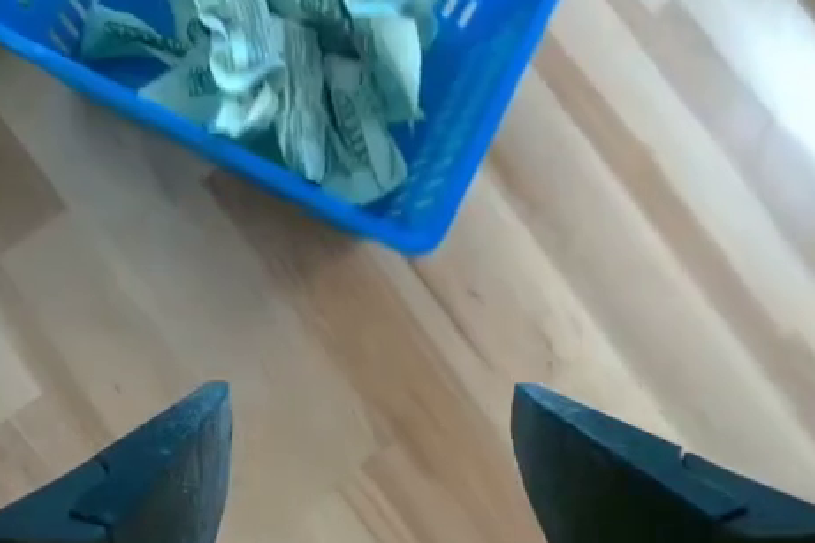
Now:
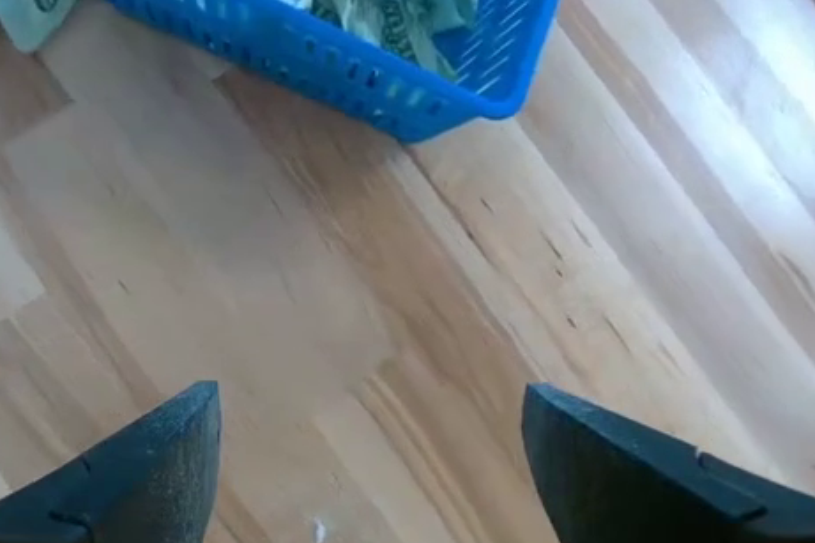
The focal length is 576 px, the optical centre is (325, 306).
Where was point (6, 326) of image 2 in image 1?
[7, 427]
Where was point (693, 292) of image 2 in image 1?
[694, 381]
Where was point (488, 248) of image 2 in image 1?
[477, 341]
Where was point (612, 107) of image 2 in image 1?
[614, 187]
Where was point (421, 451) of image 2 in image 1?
out of view
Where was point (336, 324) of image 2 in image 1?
[321, 422]
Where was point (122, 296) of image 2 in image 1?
[115, 397]
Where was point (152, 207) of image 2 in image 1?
[143, 310]
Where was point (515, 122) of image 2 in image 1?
[509, 209]
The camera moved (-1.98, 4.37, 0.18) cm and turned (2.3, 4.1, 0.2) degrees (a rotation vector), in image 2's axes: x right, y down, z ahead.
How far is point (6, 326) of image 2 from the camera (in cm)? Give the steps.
In image 1: (7, 427)
Lens distortion: small
With the camera's turn undone = (7, 427) rotated by (-2.3, -4.1, -0.2) degrees = (-52, 459)
Parallax in y = 459 - 326 = 133 px
Pixels from centre = 459 - 306 = 153 px
Depth = (focal length * move down - pixels from centre * move ahead) / parallax = (576 * 4.37 - 153 * 0.18) / 133 = (2517.12 - 27.54) / 133 = 2489.58 / 133 = 18.7 cm
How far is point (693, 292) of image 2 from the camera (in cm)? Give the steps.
In image 1: (694, 381)
Lens distortion: small
With the camera's turn undone = (694, 381) rotated by (-2.3, -4.1, -0.2) degrees = (641, 400)
Parallax in y = 400 - 292 = 108 px
Pixels from centre = 400 - 306 = 94 px
Depth = (focal length * move down - pixels from centre * move ahead) / parallax = (576 * 4.37 - 94 * 0.18) / 108 = (2517.12 - 16.92) / 108 = 2500.2 / 108 = 23.1 cm
